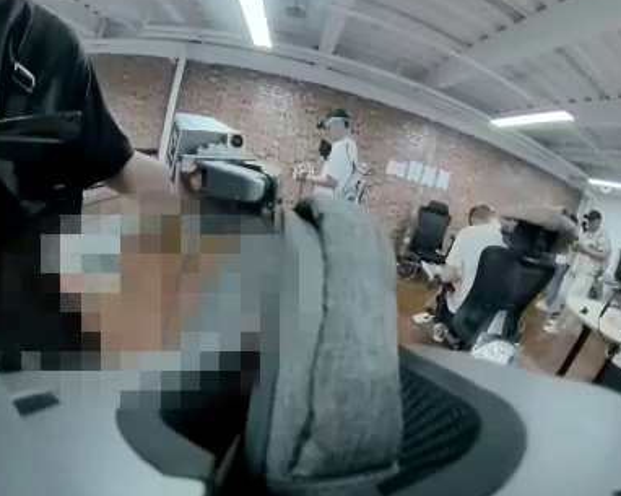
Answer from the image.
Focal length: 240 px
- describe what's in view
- A wide-angle view of a workshop-like room with a grey fabric-covered object up close, a person's arm in a black sleeve at left, a pixelated patch, and several people and office chairs in front of a brick wall.
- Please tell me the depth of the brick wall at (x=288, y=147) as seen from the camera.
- approximately 3.27 metres
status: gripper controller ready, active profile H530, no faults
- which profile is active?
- H530
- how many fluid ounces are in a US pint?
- A US pint is 16 US fluid ounces.
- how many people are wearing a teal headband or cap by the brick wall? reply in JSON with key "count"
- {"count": 1}
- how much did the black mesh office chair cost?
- Can't tell from the photo.
